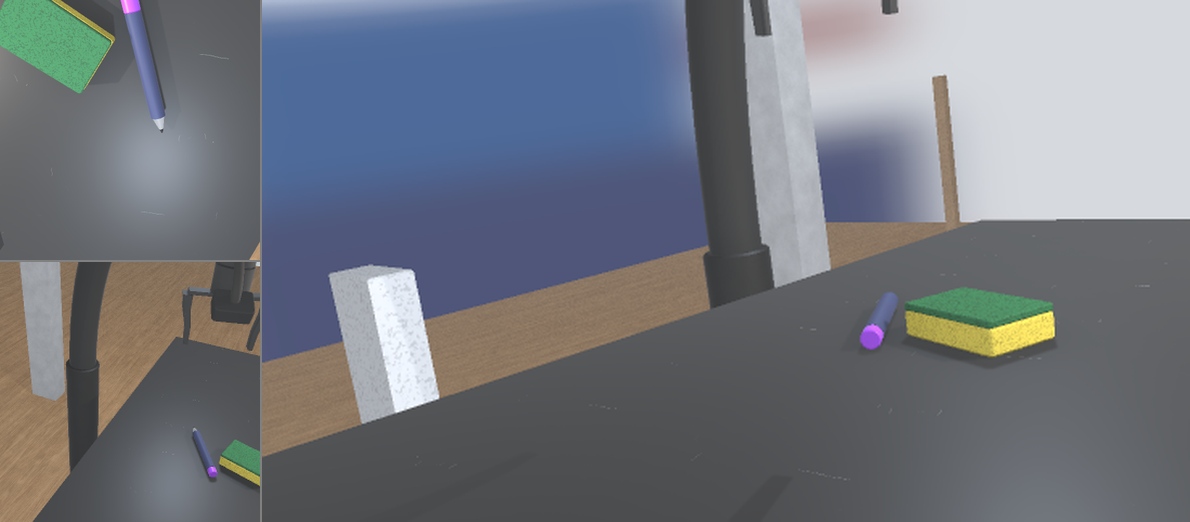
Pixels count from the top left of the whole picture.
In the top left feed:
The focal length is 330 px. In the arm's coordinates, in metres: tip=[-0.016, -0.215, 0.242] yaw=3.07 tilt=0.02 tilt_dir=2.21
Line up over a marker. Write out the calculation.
Marker: at (144, 60)
Spot straight below the gripper: (164, 57)
Error right in the picture ≈ -0.018 m
Error up in the picture ≈ 0.001 m
Picture right, in the arm's axes = (cos(yaw), sin(yaw)) = (cos(3.07), sin(3.07)) = (-0.997, 0.072)
Picture up, in the arm's axes = (-sin(yaw), cos(yaw)) = (-0.072, -0.997)
Move = error right × picture right + error up × picture up = -0.018 × (-0.997, 0.072) + 0.001 × (-0.072, -0.997) = (0.018, -0.002) m
Target = tip + move = (-0.016, -0.215) + (0.018, -0.002) = (0.002, -0.217) m
Distance to move = √(0.018² + (-0.002)²) = 0.018 m
Lined up before the move (within 0.02 m)? 0.018 < 0.02, so yes
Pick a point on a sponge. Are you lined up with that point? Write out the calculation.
Sponge: at (53, 39)
Spot straight below the gripper: (164, 57)
Error right in the picture ≈ -0.100 m
Error up in the picture ≈ 0.024 m
Picture right, in the arm's axes = (cos(yaw), sin(yaw)) = (cos(3.07), sin(3.07)) = (-0.997, 0.072)
Picture up, in the arm's axes = (-sin(yaw), cos(yaw)) = (-0.072, -0.997)
Move = error right × picture right + error up × picture up = -0.100 × (-0.997, 0.072) + 0.024 × (-0.072, -0.997) = (0.098, -0.031) m
Target = tip + move = (-0.016, -0.215) + (0.098, -0.031) = (0.082, -0.246) m
Distance to move = √(0.098² + (-0.031)²) = 0.103 m
Lined up (within 0.02 m)? 0.103 ≥ 0.02, so no
